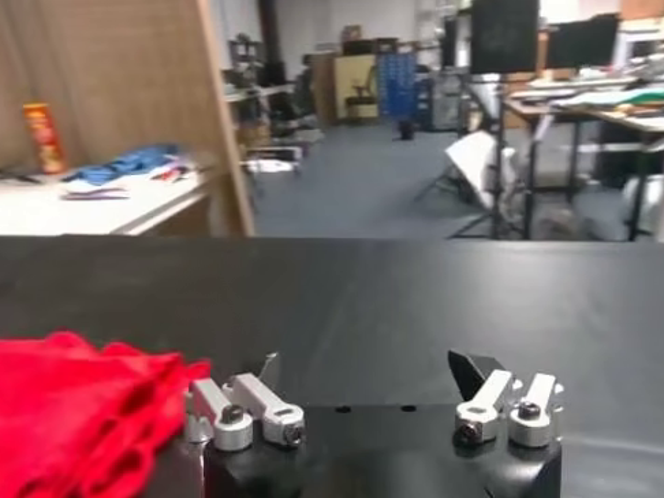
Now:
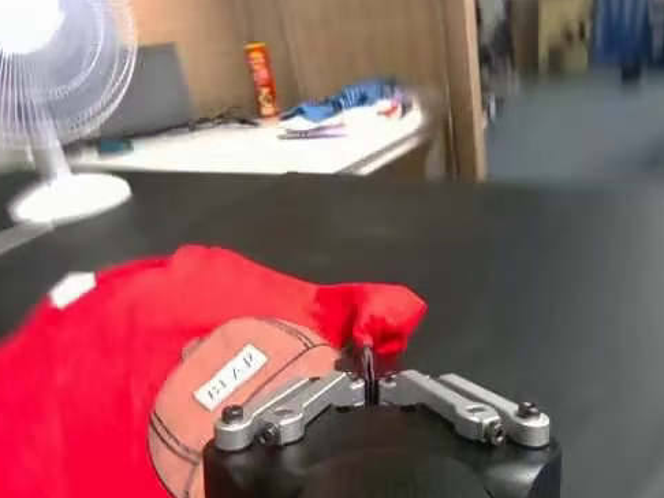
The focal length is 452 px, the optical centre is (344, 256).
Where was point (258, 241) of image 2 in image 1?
[16, 296]
